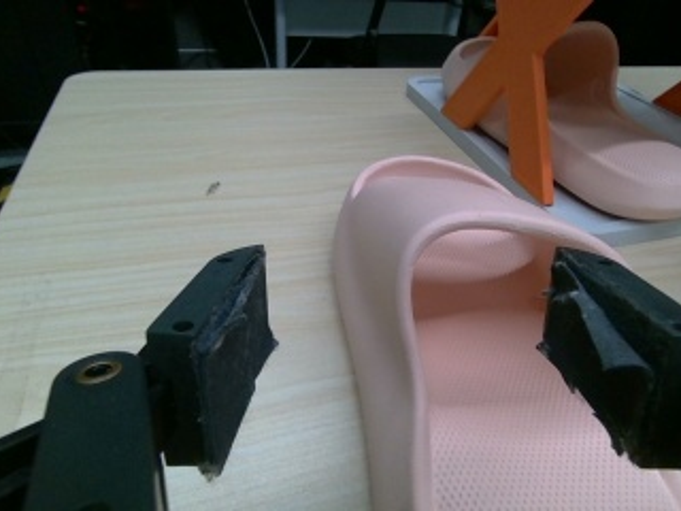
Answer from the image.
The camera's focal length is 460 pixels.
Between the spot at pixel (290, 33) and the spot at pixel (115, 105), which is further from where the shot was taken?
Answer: Ranking the spot at pixel (115, 105) and the spot at pixel (290, 33) by depth, the farther comes out as the spot at pixel (290, 33).
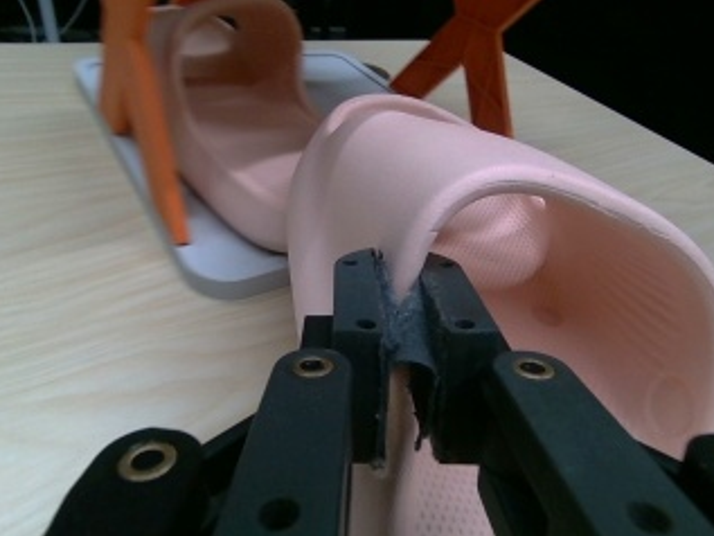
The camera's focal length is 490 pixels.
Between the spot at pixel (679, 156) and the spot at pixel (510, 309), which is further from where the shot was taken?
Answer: Ranking the spot at pixel (510, 309) and the spot at pixel (679, 156) by depth, the farther comes out as the spot at pixel (679, 156).
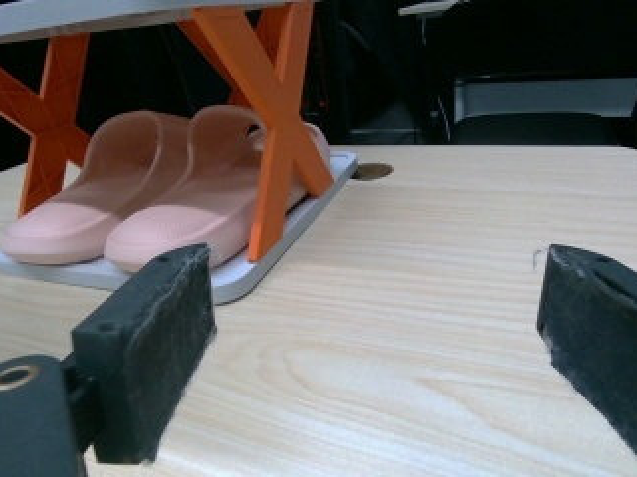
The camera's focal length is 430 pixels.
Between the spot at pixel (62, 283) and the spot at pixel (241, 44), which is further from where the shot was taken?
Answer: Ranking the spot at pixel (241, 44) and the spot at pixel (62, 283) by depth, the farther comes out as the spot at pixel (62, 283).
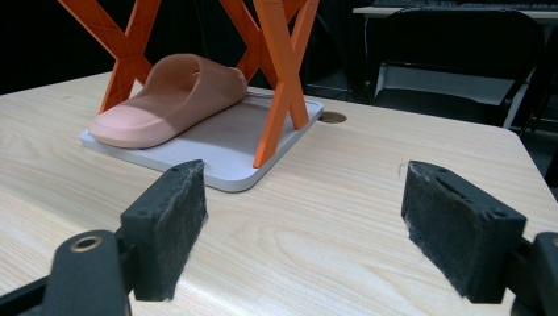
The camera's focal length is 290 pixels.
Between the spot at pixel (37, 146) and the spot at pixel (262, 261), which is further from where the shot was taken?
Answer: Ranking the spot at pixel (262, 261) and the spot at pixel (37, 146) by depth, the farther comes out as the spot at pixel (37, 146).
